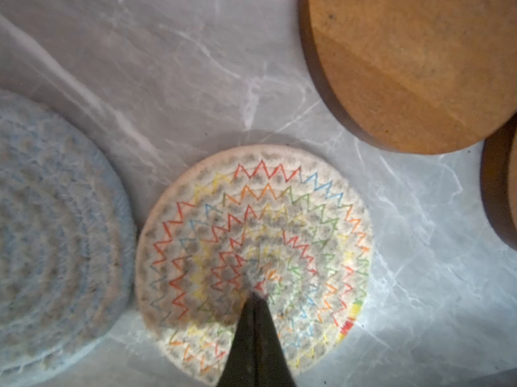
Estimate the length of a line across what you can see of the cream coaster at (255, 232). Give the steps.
Actual size ≈ 10.1 cm
Opposite edges: (136, 277), (372, 246)
Apparent size = √((372 − 136)² + (277 − 246)²) = 238 px
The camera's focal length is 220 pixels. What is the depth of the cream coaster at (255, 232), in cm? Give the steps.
Distance = focal length × actual size ÷ apparent size = 220 × 10.1 ÷ 238 = 9.3 cm
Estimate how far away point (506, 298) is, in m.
0.12
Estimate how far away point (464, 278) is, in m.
0.12
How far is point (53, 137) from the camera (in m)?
0.07
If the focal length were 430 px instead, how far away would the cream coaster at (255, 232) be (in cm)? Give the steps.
Distance = focal length × actual size ÷ apparent size = 430 × 10.1 ÷ 238 = 18.2 cm
